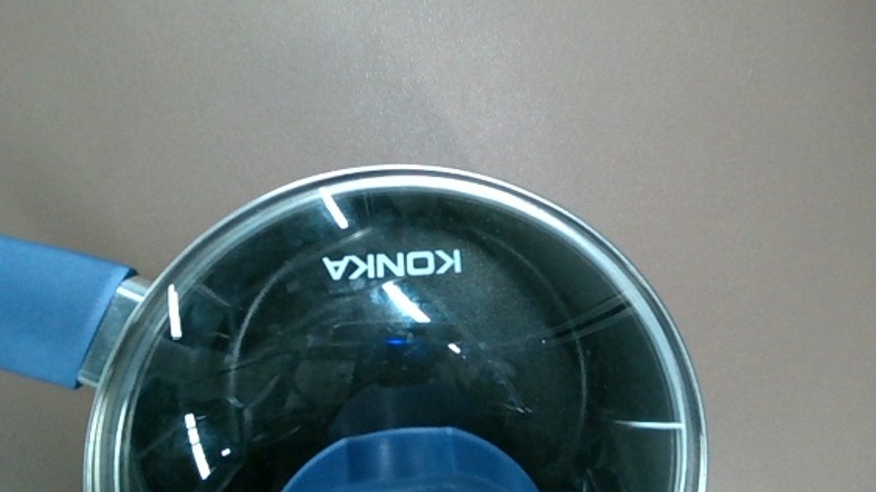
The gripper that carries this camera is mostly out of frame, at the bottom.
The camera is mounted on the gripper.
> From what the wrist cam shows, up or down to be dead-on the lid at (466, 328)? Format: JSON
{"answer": "up"}
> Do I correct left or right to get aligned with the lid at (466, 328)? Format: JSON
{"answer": "right"}
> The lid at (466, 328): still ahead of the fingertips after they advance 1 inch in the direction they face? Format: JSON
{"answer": false}
